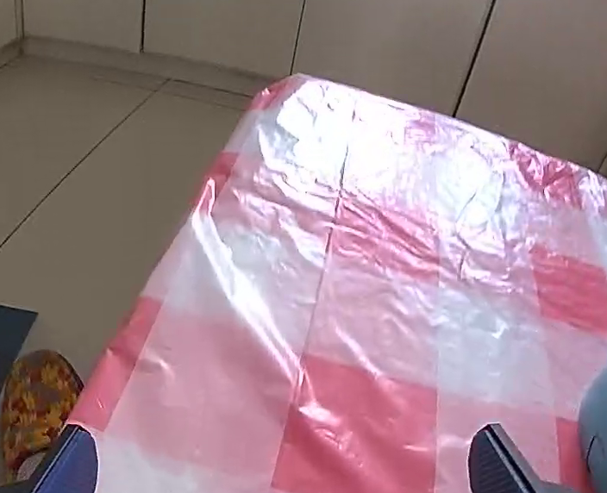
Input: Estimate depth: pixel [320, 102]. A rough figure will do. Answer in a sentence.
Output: The camera is separated from pixel [320, 102] by 34 centimetres.
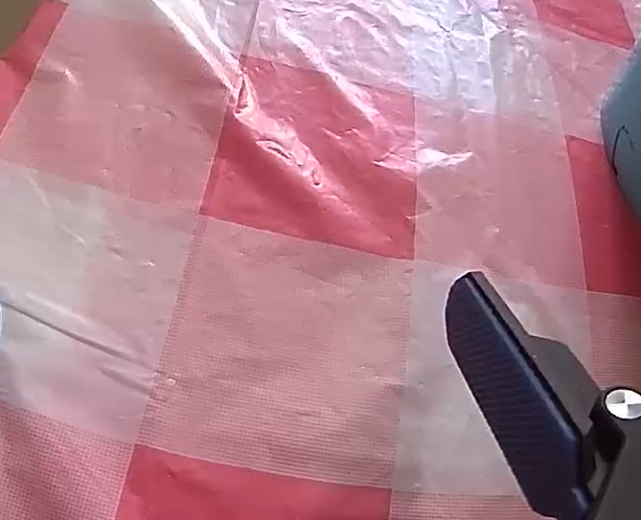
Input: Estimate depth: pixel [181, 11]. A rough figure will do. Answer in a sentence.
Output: The camera is separated from pixel [181, 11] by 16 centimetres.
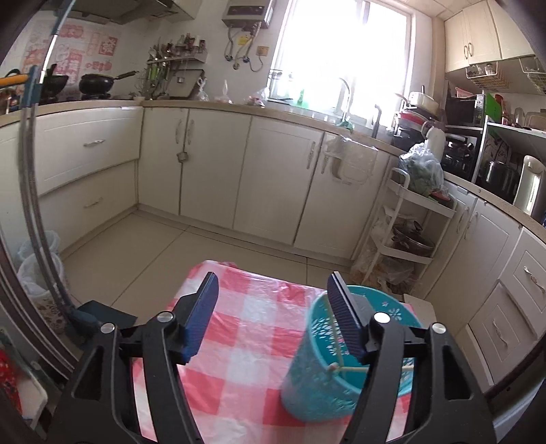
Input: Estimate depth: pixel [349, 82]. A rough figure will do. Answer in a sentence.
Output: The camera is separated from pixel [349, 82] by 129 centimetres.
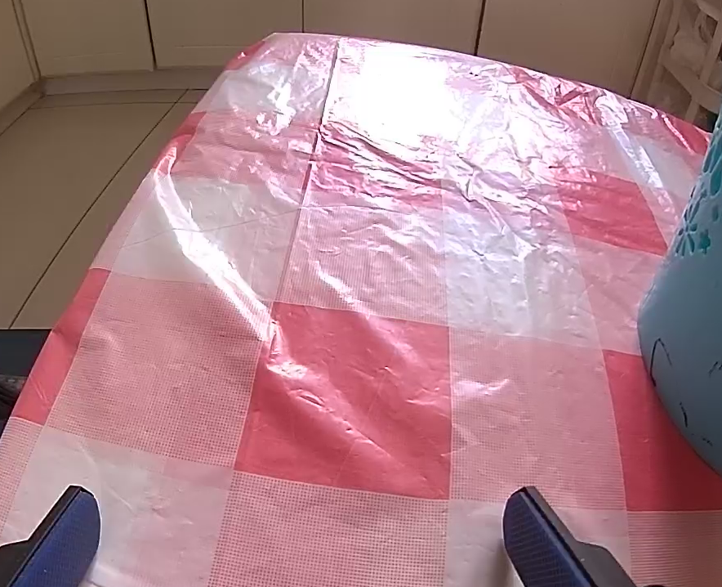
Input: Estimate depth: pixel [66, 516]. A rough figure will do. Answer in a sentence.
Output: The camera is separated from pixel [66, 516] by 8 centimetres.
